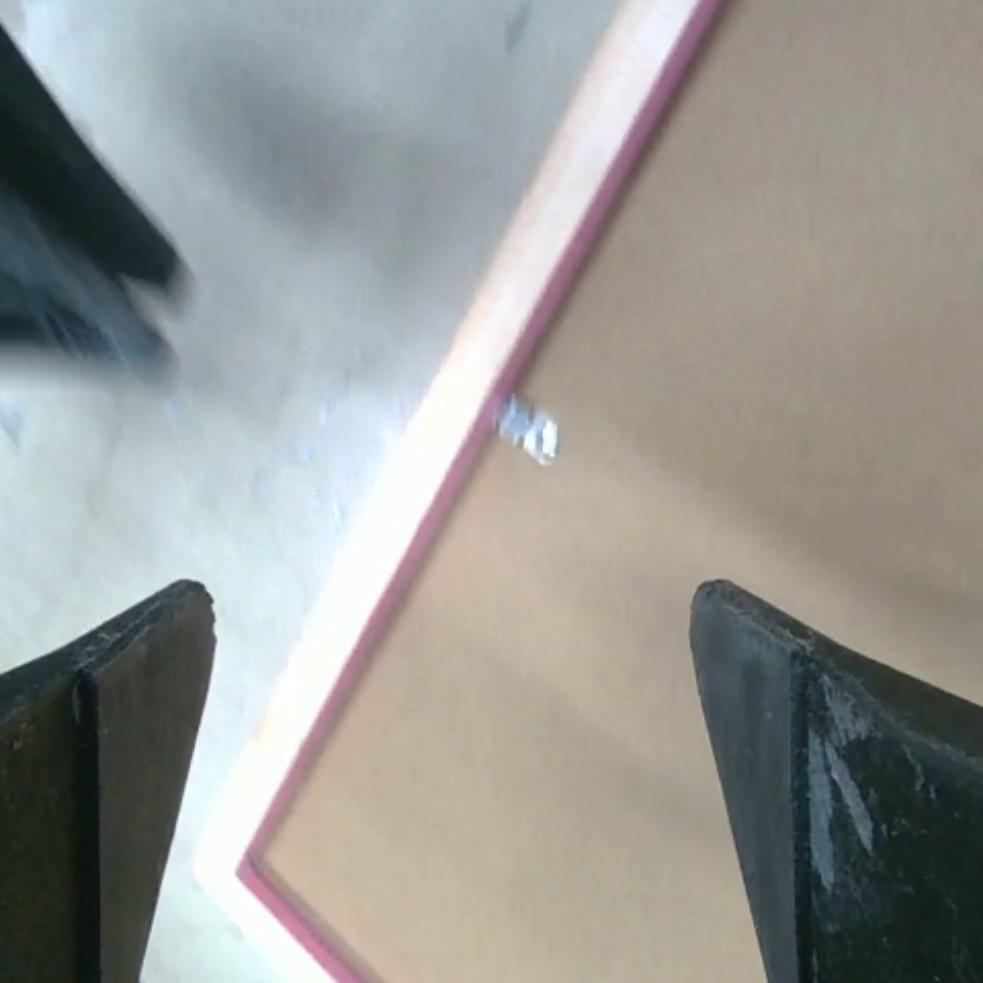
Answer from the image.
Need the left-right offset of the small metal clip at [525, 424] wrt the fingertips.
right by 1.8 cm

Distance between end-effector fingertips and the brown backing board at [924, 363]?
10.8 cm

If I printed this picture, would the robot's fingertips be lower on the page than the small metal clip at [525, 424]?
yes

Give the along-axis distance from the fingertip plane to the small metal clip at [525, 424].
7.5 cm

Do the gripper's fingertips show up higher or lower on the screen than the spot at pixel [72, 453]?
lower

